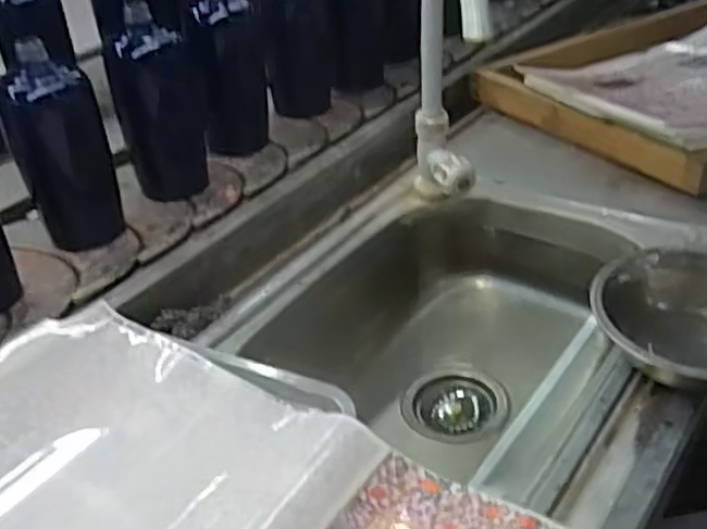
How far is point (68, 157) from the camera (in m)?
0.70
